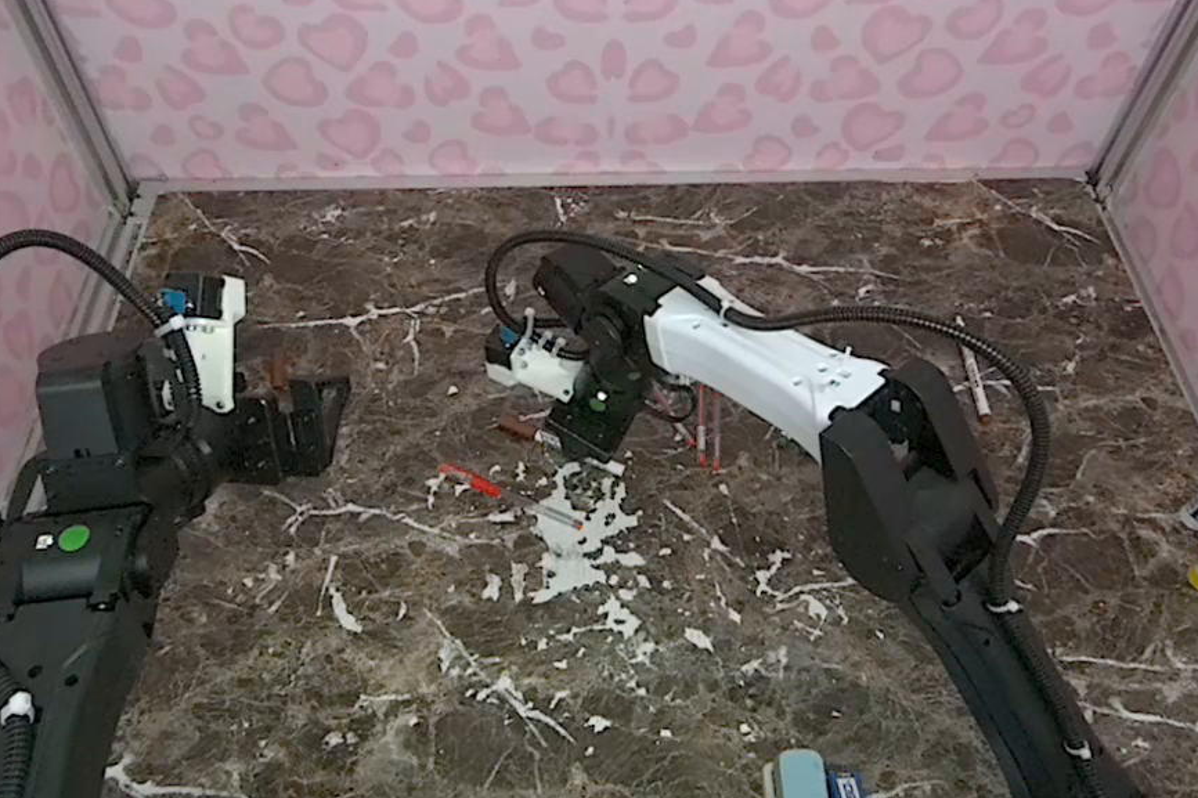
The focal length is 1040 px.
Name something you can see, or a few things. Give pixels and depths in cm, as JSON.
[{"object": "red pen lying alone", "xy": [450, 469], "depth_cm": 98.5}]
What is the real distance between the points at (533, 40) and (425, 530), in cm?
52.4
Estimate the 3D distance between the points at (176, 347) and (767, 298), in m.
0.662
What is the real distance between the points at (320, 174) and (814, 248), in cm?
59.6
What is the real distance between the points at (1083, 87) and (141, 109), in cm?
107.8
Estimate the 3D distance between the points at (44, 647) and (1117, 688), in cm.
81.2
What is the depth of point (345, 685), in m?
0.866
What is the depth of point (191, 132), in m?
1.218
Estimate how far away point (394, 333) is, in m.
1.099
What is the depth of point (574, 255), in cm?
85.9
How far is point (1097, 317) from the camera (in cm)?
110.1
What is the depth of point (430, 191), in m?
1.227
